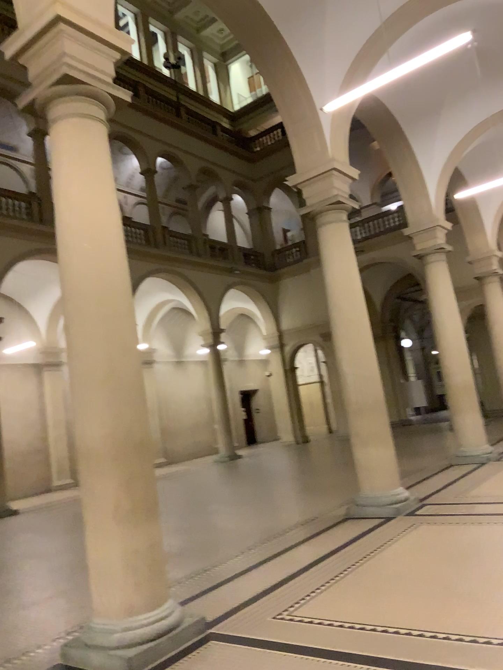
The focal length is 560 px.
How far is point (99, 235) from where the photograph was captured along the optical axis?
4.16 metres

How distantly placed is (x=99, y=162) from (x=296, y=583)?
3717 mm

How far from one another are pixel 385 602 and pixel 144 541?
1.76 meters

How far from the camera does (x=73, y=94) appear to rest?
4363 mm

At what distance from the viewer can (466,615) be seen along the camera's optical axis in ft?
11.7

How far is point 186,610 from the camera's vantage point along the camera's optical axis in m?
4.27

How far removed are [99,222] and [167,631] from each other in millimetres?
2934

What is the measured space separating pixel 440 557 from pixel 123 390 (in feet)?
9.97

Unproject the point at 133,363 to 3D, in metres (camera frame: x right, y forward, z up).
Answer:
(-0.86, 4.11, -0.27)

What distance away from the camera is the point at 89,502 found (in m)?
3.87

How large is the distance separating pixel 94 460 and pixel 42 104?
2792 millimetres

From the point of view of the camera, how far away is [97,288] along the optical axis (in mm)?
4062

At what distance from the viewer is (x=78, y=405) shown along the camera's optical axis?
3.97 metres

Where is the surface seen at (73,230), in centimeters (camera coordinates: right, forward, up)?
(-132, 416, 73)

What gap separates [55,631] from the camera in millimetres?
4277

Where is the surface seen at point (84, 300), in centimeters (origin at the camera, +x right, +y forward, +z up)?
(-120, 403, 19)

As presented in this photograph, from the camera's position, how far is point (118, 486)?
385cm
